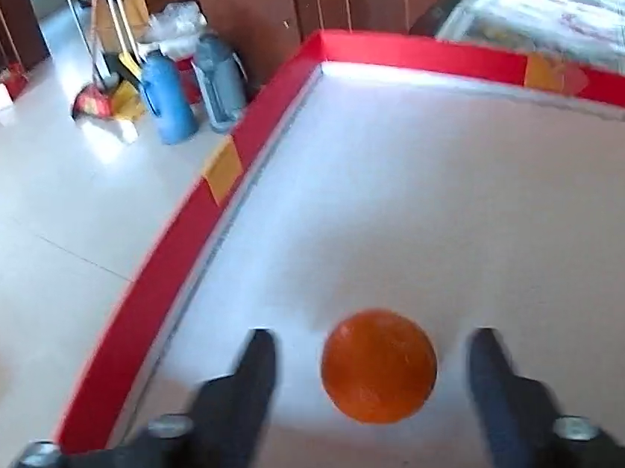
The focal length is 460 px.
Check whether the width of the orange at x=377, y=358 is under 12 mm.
No.
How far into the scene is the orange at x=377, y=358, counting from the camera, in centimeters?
Somewhere near 11.1 cm.
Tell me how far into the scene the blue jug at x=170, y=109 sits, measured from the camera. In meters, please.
1.460 m or so.
